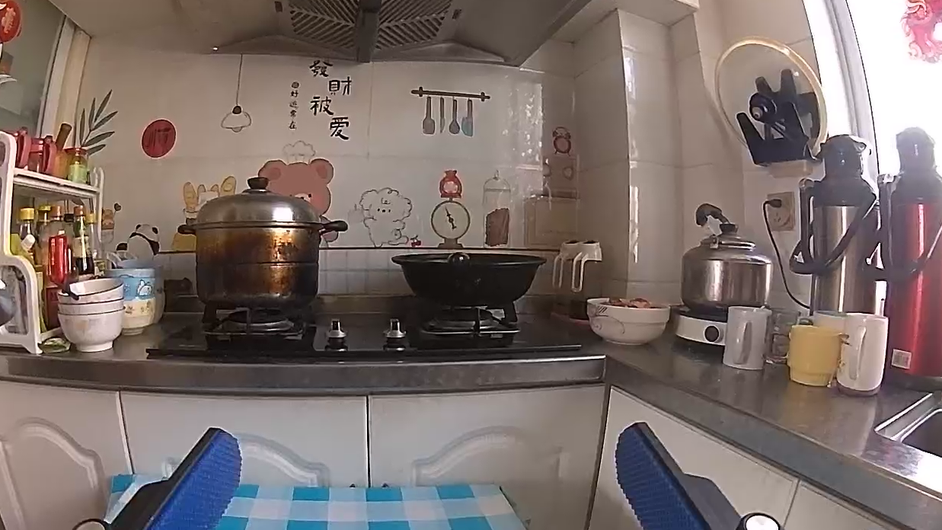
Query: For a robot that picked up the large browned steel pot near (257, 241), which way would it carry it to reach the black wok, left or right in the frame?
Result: Right
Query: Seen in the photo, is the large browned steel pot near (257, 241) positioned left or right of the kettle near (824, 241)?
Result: Left
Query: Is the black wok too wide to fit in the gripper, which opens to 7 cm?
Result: Yes
